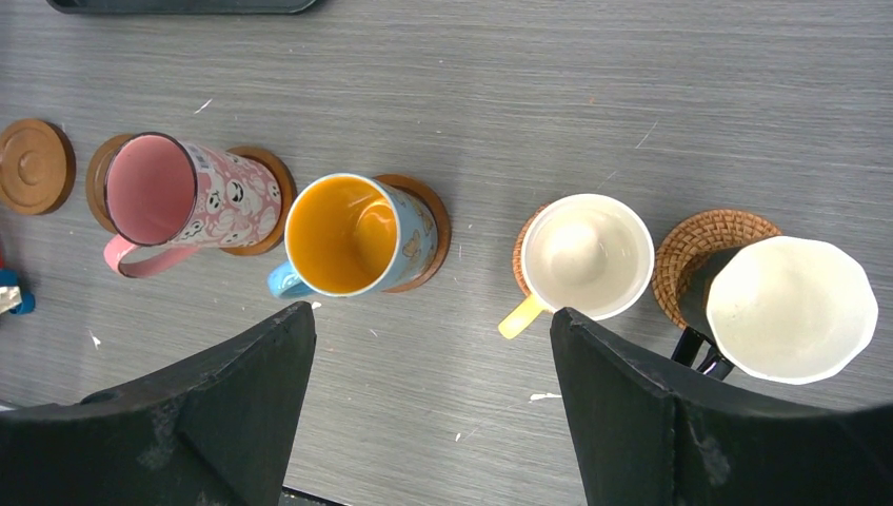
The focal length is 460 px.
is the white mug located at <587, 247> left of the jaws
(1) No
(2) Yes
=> 1
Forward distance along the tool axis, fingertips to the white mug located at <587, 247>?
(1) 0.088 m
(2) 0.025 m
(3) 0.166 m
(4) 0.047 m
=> 3
